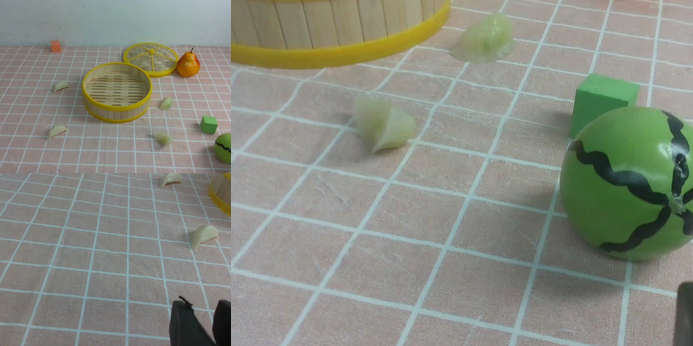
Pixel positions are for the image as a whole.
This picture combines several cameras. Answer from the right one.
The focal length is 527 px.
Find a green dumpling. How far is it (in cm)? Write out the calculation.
Location: (383, 124)
Opposite edges: (365, 147), (393, 105)
Size in the image = √((393 - 365)² + (147 - 105)²) = 50 px
Physical size ≈ 3.2 cm
Depth = focal length × physical size / size in the image = 527 × 3.2 / 50 = 33.7 cm
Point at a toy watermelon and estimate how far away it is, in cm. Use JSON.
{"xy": [637, 184], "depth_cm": 22.9}
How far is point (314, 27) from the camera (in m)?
0.386
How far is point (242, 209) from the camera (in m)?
0.296
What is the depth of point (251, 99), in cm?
37.3
